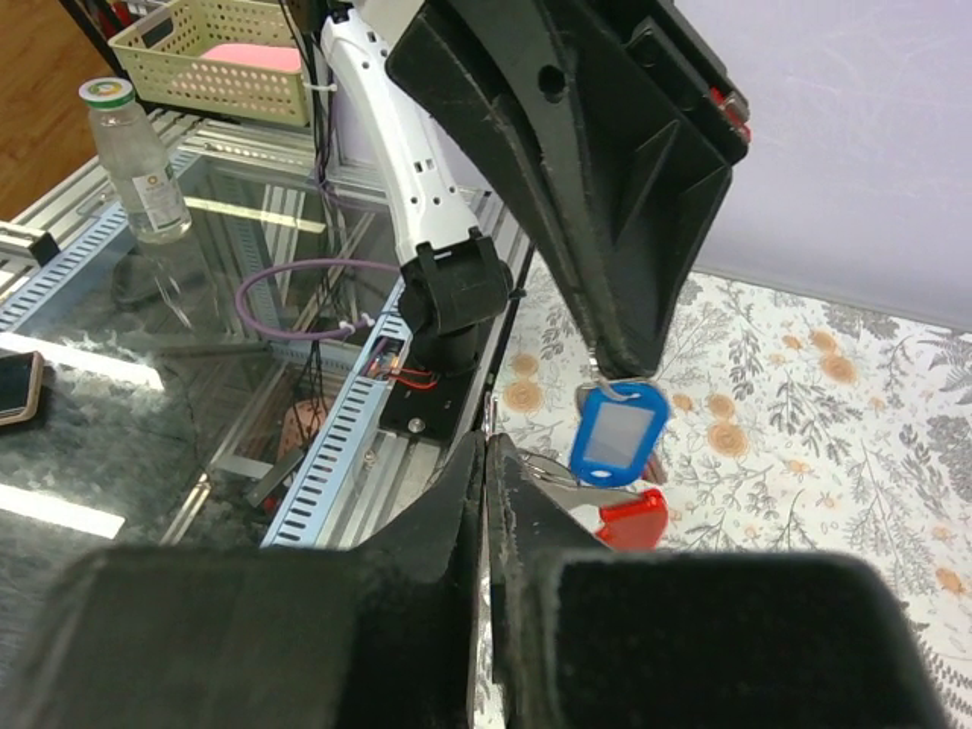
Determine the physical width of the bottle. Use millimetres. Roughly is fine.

64

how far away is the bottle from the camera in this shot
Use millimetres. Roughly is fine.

599

